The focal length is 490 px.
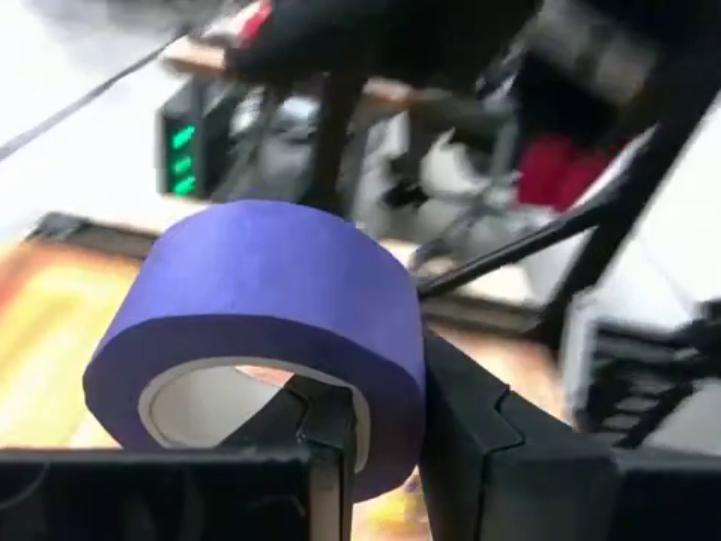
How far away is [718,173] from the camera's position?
376.0 centimetres

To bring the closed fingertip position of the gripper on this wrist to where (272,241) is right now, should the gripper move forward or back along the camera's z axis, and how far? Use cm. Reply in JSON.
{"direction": "back", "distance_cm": 3.3}

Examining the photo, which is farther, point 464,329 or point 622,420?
point 622,420

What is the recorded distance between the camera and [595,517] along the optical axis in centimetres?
4.0

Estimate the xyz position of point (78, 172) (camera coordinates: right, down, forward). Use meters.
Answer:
(-1.371, -0.479, 2.287)

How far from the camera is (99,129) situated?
2655 mm

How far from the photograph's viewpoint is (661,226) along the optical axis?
3054 millimetres

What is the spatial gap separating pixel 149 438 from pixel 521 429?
65 mm

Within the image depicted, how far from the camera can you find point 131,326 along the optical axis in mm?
69

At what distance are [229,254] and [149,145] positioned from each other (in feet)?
9.511

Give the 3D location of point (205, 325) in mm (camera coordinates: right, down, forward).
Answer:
(-22, 8, 67)

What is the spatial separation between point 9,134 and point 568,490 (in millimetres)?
3079

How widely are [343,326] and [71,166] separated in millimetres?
2699

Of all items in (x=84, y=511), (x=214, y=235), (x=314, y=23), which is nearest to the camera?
(x=84, y=511)

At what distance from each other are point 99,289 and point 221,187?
160.2cm

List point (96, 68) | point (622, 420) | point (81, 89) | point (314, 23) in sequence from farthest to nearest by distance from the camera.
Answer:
1. point (96, 68)
2. point (81, 89)
3. point (622, 420)
4. point (314, 23)

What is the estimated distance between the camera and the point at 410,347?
7.7 centimetres

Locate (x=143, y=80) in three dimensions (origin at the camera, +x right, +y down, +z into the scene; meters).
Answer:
(-1.540, -1.346, 3.362)

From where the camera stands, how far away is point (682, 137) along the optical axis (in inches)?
21.17

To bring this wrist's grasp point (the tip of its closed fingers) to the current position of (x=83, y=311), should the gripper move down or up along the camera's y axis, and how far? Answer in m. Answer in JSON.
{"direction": "down", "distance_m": 0.031}

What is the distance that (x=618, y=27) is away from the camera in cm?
13.9

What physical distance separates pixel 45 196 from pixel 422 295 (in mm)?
2076

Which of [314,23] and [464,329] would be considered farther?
[464,329]

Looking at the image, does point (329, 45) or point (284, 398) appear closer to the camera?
point (284, 398)

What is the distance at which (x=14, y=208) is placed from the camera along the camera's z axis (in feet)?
6.462

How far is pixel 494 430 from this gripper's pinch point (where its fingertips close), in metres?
0.048

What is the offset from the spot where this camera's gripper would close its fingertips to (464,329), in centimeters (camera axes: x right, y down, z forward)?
(14.7, 6.7, 61.1)
